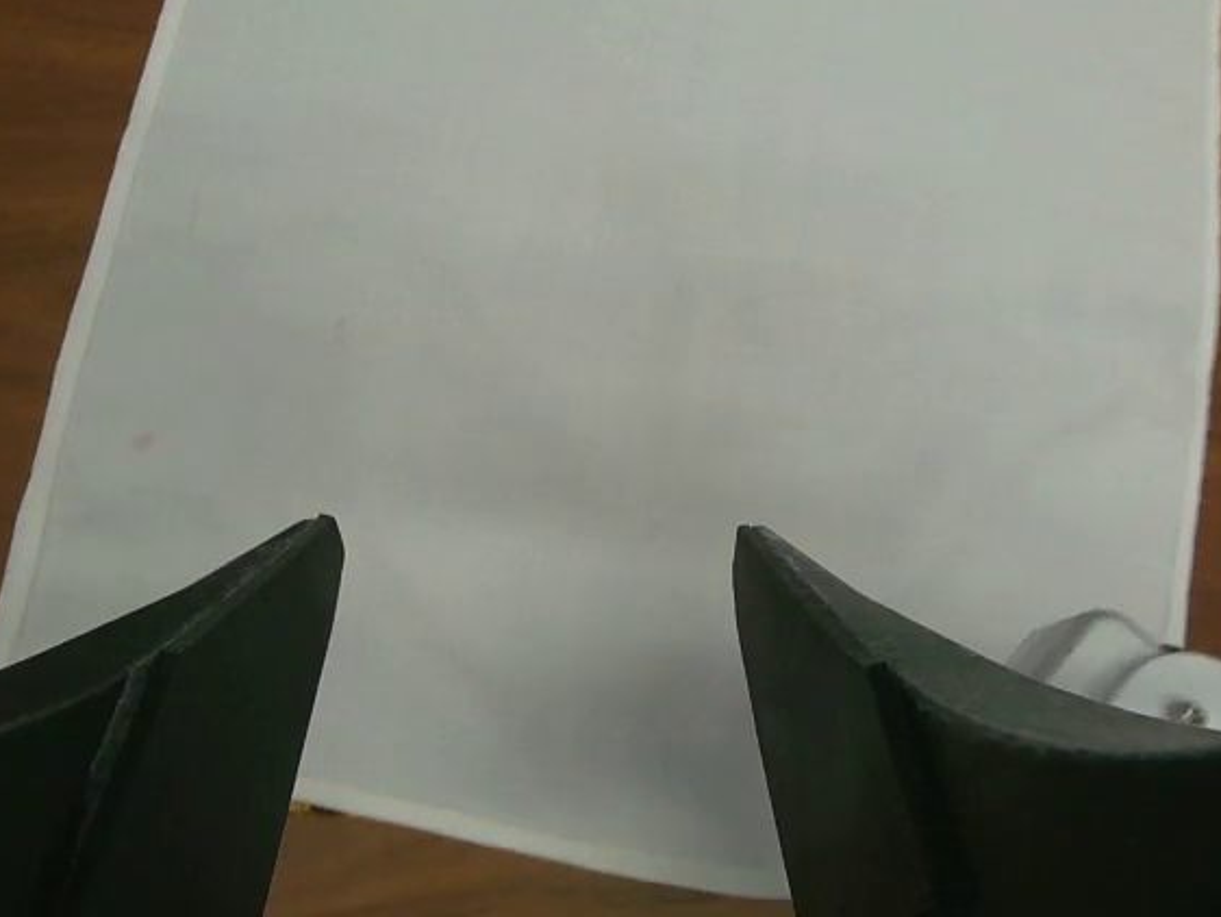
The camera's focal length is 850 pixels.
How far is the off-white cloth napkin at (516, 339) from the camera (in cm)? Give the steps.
True span ≈ 48.7 cm
Opposite edges: (84, 290), (1205, 418)
Span in pixels = √((1205 - 84)² + (418 - 290)²) = 1128 px
Depth = focal length · true span / span in pixels = 850 · 48.7 / 1128 = 36.7 cm
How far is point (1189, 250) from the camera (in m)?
0.398
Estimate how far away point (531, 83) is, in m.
0.361
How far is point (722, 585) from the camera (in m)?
0.345
